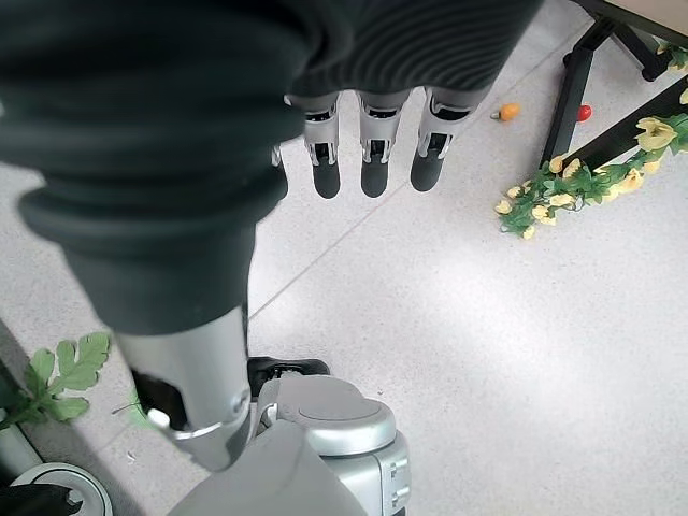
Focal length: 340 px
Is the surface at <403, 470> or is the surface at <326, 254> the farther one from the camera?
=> The surface at <326, 254>.
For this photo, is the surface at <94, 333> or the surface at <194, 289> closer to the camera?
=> The surface at <194, 289>.
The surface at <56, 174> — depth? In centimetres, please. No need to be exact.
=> ~5cm.
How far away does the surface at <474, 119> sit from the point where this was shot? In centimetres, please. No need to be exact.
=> ~66cm.
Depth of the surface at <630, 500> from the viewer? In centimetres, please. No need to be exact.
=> ~57cm.
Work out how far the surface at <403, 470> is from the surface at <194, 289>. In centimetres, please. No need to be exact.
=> ~20cm.
